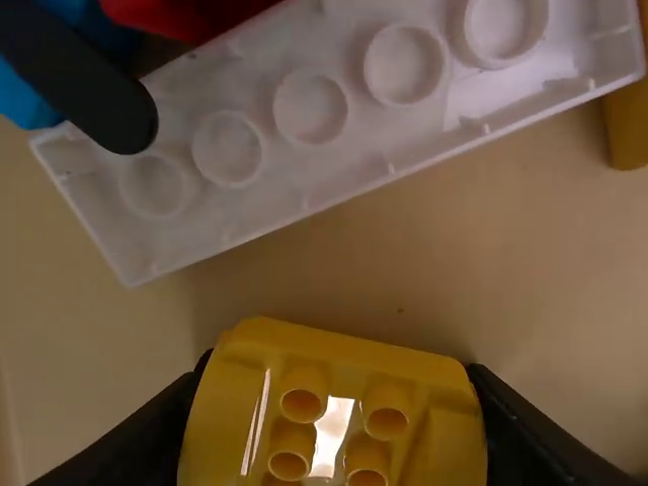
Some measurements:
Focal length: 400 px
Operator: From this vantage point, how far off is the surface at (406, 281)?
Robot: Approximately 89 millimetres.
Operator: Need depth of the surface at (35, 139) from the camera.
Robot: Approximately 67 millimetres.
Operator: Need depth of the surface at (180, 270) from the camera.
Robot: Approximately 92 millimetres.
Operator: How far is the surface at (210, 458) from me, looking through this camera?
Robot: Approximately 73 millimetres.
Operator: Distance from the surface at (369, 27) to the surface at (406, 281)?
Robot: Approximately 52 millimetres.
